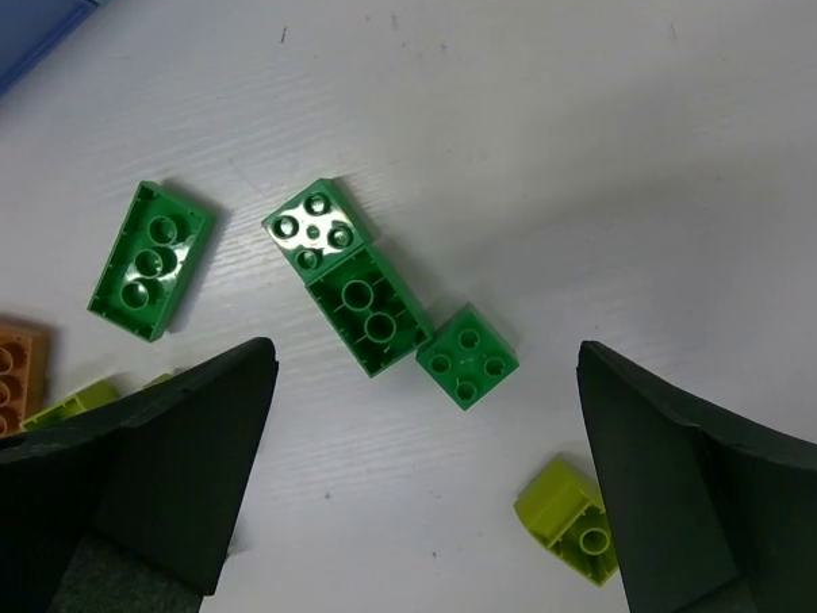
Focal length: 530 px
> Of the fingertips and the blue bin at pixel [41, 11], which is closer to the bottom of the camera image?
the fingertips
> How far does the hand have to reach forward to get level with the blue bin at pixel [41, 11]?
about 13.3 centimetres
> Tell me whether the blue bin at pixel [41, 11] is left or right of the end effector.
left
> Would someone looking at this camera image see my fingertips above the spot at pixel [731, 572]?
yes
